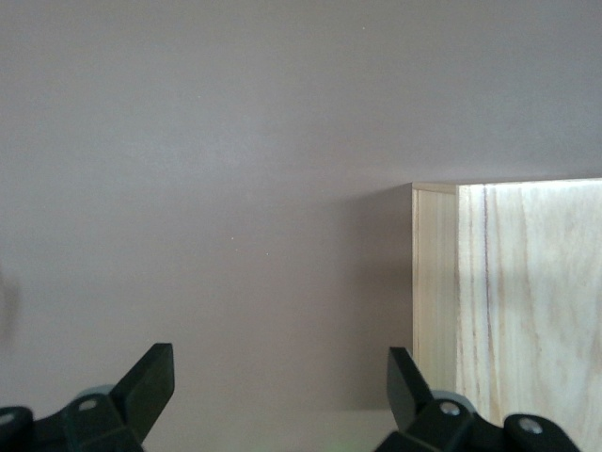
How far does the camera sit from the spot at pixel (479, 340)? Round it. 42 centimetres.
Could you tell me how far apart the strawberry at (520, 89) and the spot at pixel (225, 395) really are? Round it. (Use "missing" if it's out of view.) missing
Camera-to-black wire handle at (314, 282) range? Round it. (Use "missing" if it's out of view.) missing
